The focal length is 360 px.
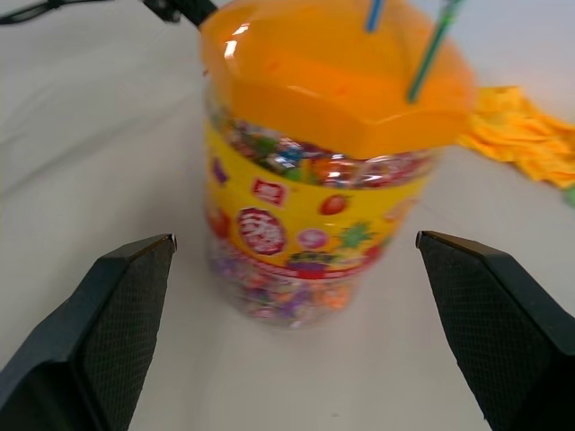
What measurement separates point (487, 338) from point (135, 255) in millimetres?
75

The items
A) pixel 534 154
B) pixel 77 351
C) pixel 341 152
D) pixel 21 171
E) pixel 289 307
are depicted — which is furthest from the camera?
pixel 534 154

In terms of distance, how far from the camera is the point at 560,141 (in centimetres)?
51.9

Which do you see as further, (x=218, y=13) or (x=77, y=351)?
(x=218, y=13)

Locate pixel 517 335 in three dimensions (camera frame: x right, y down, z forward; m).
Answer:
(0.042, 0.022, 0.063)

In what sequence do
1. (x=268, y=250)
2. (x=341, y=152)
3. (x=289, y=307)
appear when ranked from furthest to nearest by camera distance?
(x=289, y=307) → (x=268, y=250) → (x=341, y=152)

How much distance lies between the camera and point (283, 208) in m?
0.170

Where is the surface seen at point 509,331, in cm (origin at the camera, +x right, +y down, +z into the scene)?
(4.2, 2.1, 6.5)

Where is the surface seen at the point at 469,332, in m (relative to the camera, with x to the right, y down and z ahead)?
(0.041, 0.026, 0.077)

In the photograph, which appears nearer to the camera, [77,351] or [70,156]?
[77,351]

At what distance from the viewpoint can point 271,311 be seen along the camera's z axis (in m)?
0.262

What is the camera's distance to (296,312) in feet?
0.869

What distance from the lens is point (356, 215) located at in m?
0.171

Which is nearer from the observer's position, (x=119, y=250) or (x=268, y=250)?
(x=119, y=250)

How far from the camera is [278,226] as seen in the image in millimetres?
181

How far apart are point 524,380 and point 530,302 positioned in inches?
0.53

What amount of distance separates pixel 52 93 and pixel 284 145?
1.412 feet

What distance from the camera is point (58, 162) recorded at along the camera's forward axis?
1.200ft

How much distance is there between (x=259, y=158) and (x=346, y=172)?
1.51 inches

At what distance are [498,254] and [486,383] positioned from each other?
27 millimetres

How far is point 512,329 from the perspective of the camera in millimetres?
64

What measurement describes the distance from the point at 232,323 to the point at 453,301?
0.737 ft

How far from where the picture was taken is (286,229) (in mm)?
180
